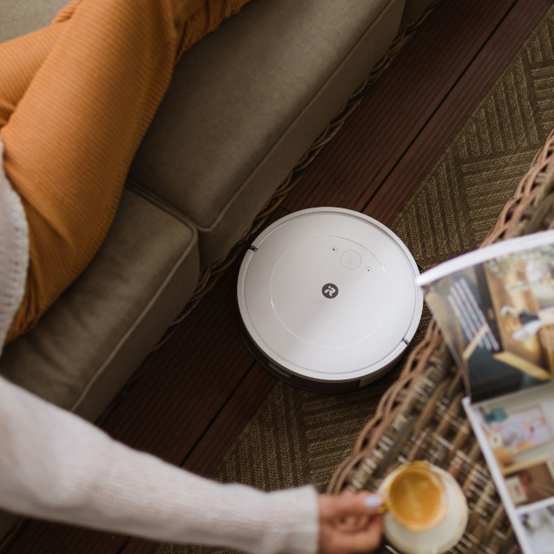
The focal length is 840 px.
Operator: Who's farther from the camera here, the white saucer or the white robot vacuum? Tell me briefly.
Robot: The white robot vacuum.
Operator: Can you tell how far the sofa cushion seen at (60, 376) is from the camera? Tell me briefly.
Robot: Around 1.109 metres.
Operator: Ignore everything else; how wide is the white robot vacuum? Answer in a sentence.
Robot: I'd estimate 0.308 metres.
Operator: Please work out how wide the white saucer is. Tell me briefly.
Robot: Close to 0.111 metres.
